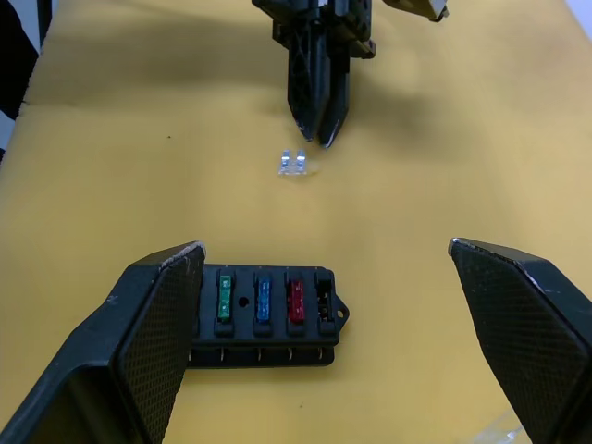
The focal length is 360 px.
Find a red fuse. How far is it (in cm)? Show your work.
Position in the image: (297, 286)
Edge pixels: (296, 280), (296, 323)
Span in pixels = 323 - 280 = 43 px
Actual span: about 2.1 cm
Distance from the camera = focal length * actual span / span in pixels = 360 * 2.1 / 43 = 17.6 cm
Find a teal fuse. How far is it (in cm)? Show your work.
Position in the image: (225, 286)
Edge pixels: (223, 321), (225, 276)
Span in pixels = sqrt((225 - 223)^2 + (321 - 276)^2) = 45 px
Actual span: about 2.1 cm
Distance from the camera = focal length * actual span / span in pixels = 360 * 2.1 / 45 = 16.8 cm
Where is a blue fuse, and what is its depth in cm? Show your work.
Position in the image: (264, 296)
Edge pixels: (262, 323), (264, 278)
Span in pixels = sqrt((264 - 262)^2 + (323 - 278)^2) = 45 px
Actual span: about 2.1 cm
Distance from the camera = focal length * actual span / span in pixels = 360 * 2.1 / 45 = 16.8 cm
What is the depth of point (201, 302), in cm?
17.0
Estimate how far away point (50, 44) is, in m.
0.255
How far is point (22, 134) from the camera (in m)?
0.217
